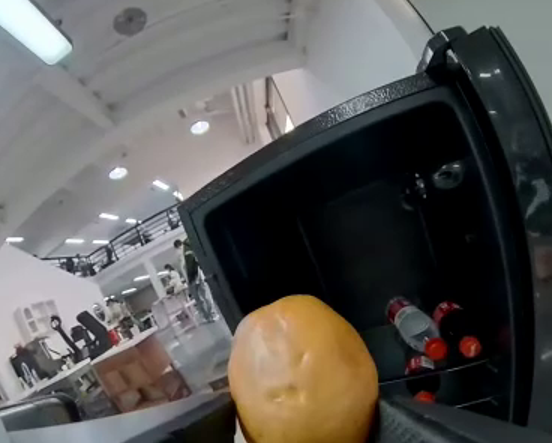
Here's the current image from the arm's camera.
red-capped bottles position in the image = column 420, row 326
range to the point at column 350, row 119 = 23 cm
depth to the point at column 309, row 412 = 6 cm
